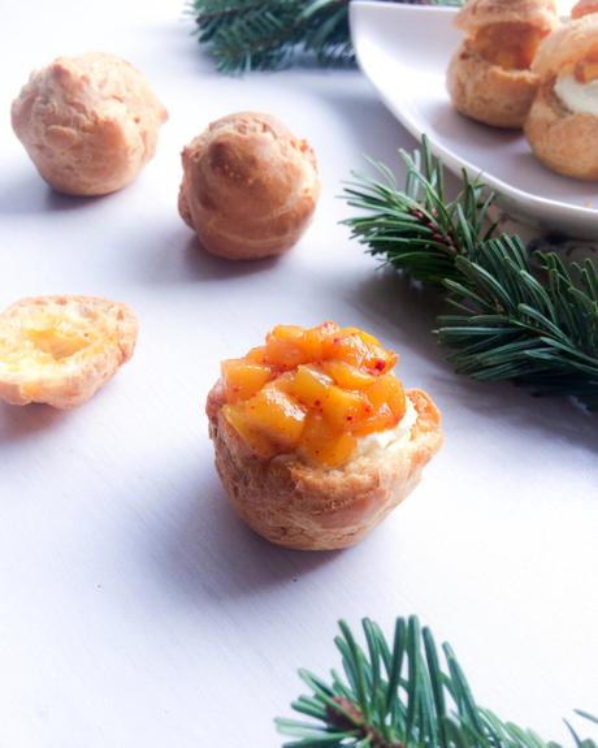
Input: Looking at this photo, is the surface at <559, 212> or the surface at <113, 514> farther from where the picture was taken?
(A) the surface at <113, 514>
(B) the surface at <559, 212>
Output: (B)
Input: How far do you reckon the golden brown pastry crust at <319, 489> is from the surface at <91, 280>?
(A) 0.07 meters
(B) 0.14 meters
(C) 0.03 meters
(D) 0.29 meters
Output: (B)
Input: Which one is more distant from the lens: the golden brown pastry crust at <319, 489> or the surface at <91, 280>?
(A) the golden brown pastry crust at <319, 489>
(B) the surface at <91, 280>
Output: (B)
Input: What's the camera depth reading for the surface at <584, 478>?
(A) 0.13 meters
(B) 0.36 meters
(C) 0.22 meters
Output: (B)
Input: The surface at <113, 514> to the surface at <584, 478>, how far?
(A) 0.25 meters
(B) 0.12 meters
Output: (B)
